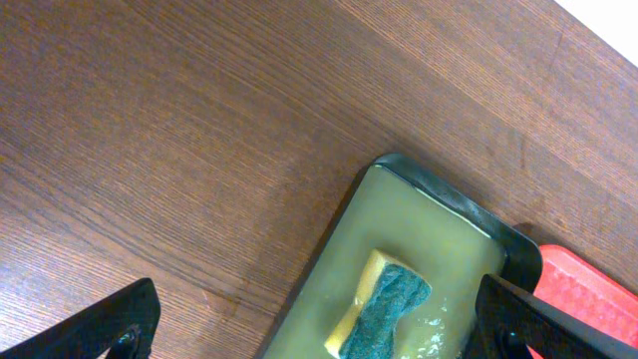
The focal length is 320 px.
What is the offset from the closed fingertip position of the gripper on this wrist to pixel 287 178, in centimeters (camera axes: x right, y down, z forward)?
(-2.6, -3.6, 18.0)

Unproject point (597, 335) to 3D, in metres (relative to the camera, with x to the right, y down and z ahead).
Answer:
(0.053, 0.030, 0.061)

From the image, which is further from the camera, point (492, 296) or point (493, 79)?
point (493, 79)

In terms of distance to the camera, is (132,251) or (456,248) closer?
(132,251)

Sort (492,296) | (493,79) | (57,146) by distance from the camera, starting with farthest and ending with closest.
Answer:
(493,79), (57,146), (492,296)

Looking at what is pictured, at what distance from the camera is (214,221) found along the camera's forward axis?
26.2 cm

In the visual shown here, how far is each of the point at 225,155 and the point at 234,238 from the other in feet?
0.23

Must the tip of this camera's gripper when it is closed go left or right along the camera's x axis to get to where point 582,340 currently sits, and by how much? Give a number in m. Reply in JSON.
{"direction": "right", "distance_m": 0.050}

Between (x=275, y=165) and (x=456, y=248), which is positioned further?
(x=456, y=248)

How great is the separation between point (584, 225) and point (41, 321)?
50.7cm

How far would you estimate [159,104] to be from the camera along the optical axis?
25.4cm

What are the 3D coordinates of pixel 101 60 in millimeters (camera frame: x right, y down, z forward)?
(-167, -92, 245)

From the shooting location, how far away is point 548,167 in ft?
1.11

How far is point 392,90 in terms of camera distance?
0.30 metres

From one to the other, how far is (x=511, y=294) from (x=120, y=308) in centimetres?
9.6

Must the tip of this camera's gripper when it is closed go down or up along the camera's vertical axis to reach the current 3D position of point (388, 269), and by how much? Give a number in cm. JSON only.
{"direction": "down", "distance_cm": 4.3}

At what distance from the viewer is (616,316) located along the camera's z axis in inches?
13.87

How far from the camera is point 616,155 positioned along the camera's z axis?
0.36m

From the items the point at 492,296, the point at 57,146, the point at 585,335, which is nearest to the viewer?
the point at 585,335

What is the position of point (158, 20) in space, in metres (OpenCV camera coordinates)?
(-0.128, -0.127, 0.255)

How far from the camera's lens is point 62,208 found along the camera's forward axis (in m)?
0.24

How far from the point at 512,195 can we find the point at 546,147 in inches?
2.66

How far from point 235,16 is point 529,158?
31.7 centimetres

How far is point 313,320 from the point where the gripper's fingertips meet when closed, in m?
0.20

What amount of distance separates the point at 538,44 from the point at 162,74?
371mm

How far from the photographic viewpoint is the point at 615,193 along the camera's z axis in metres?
0.36

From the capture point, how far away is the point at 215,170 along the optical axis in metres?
0.26
